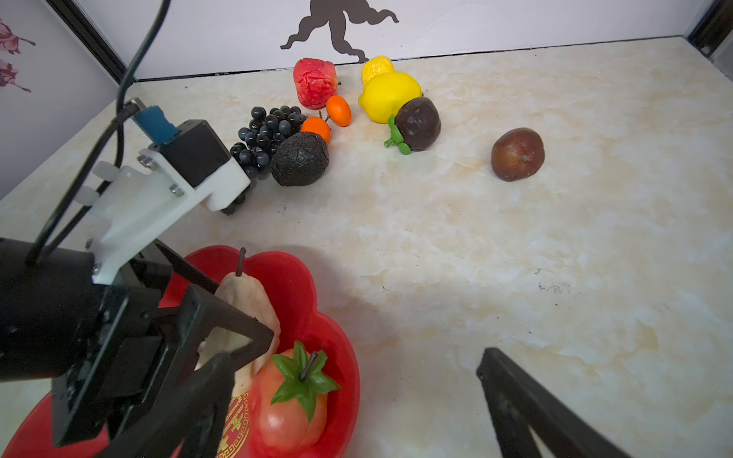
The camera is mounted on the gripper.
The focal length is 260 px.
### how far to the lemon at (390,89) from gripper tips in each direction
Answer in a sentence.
My fingers reach the lemon at (390,89) once I move 42mm to the right, 80mm up and 325mm forward.

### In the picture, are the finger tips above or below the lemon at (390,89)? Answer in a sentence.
In the picture, the finger tips are below the lemon at (390,89).

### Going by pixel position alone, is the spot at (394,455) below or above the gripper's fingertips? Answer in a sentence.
In the image, the spot at (394,455) is below the gripper's fingertips.

